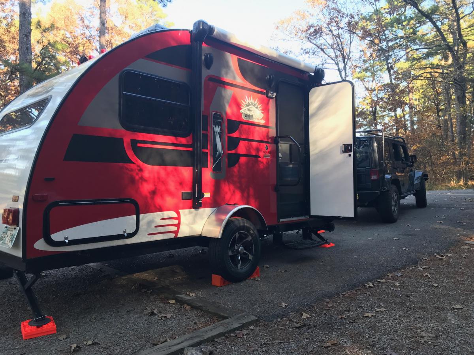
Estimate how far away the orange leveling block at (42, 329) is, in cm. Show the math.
Opposite edges: (21, 331), (55, 323)
Actual size ≈ 31.1 cm
Size in the image = √((55 − 21)² + (331 − 323)²) = 35 px
Focal length ≈ 350 px
Depth = focal length × actual size ÷ size in the image = 350 × 31.1 ÷ 35 = 311.0 cm
